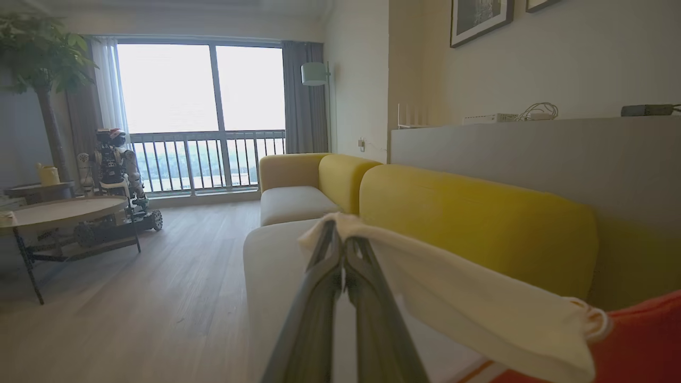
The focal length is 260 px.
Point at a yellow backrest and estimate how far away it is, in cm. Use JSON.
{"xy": [516, 229], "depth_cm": 64.4}
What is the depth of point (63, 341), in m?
1.087
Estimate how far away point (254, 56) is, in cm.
346.8
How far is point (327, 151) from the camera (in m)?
3.729
